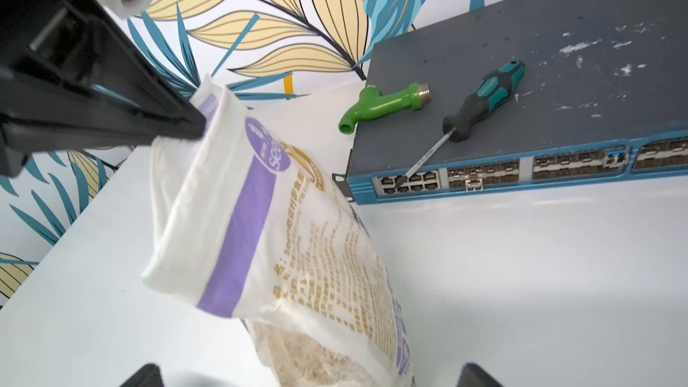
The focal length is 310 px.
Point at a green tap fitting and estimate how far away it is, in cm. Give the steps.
Location: (383, 106)
Endpoints: (343, 115), (428, 86)
Size in pixels = sqrt((428 - 343)^2 + (115 - 86)^2) = 90 px
Real size: about 9.8 cm
Depth = focal length * real size / size in pixels = 310 * 9.8 / 90 = 33.8 cm
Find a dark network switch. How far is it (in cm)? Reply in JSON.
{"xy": [585, 79], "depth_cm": 27.9}
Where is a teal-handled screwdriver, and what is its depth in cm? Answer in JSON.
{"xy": [483, 97], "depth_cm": 28.2}
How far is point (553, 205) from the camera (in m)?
0.26
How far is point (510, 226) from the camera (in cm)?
26.8
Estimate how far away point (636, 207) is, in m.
0.24
